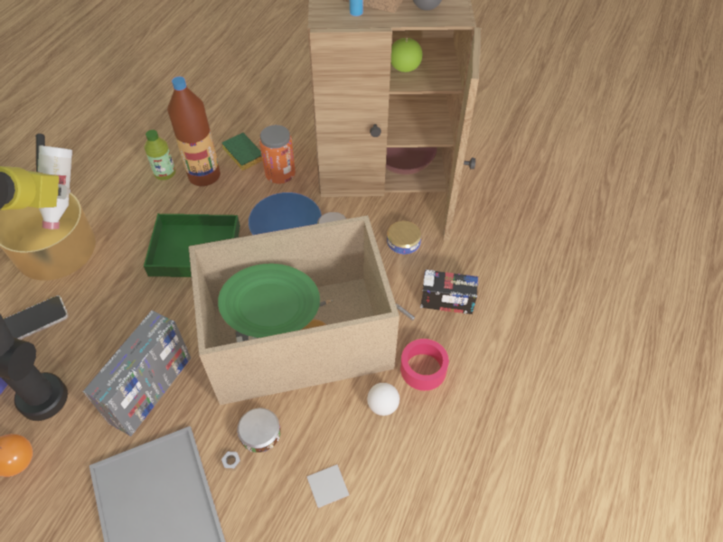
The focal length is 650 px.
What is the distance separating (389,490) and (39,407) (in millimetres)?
733

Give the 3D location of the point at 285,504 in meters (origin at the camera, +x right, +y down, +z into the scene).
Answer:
(-0.147, 0.451, 1.246)

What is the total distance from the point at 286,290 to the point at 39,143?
790 millimetres

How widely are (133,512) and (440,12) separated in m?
1.176

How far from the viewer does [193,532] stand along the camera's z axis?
1.212m

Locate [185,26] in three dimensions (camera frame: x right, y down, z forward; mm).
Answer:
(-586, -815, 2153)

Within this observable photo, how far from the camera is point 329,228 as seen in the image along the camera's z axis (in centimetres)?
137.5

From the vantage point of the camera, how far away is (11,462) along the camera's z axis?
122.9 cm

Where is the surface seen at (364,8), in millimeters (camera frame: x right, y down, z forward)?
(7, -552, 1358)

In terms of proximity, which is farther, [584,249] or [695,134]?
[695,134]

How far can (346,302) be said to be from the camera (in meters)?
1.514

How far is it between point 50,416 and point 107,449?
148 millimetres

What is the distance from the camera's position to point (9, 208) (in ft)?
3.604

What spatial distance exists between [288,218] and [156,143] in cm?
38.9

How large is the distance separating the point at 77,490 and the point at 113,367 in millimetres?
257

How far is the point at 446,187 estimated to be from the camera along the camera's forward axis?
67.40 inches

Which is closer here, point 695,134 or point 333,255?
point 333,255

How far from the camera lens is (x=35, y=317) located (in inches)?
58.25

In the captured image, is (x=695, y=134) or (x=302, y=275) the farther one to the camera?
(x=695, y=134)

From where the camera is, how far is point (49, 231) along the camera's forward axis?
5.357 feet

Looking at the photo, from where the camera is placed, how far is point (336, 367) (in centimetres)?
134.8

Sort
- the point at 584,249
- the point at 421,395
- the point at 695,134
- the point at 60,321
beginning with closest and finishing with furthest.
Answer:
the point at 421,395 < the point at 60,321 < the point at 584,249 < the point at 695,134

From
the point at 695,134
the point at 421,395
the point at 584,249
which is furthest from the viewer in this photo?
the point at 695,134
